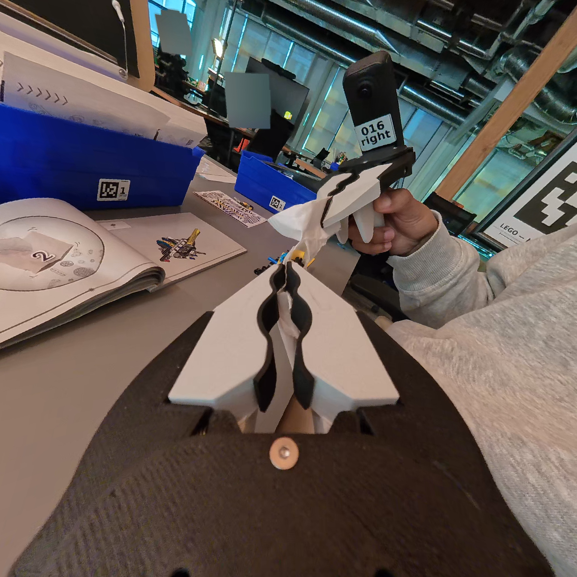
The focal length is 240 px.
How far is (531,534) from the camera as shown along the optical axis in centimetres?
11.5

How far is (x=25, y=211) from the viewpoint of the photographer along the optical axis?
0.21 m

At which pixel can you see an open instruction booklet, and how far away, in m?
(78, 265), 0.204 m

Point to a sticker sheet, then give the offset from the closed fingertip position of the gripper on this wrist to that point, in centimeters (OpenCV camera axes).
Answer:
(231, 207), offset (-13.2, -17.1, 40.4)

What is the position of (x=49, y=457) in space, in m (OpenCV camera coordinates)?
(-0.125, 0.088, 0.126)

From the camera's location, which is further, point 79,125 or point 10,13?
point 10,13

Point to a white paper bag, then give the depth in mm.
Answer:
(296, 223), 171 mm

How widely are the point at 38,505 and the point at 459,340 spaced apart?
320mm

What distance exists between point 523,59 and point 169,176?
14.513 ft

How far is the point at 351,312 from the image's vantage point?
9.6cm

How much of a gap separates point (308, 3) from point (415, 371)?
6502 millimetres

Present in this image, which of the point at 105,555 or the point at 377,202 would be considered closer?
the point at 105,555

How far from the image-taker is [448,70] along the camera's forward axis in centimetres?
399.6

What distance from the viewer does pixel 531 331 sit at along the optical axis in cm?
21.0

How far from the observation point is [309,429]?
8.35 inches

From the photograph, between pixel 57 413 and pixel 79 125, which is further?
pixel 79 125

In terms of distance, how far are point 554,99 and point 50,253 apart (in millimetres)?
4648

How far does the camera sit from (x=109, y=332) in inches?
7.61

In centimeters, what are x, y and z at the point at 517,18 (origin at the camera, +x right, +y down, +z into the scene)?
(259.3, -305.5, 273.9)

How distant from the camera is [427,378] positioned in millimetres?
70
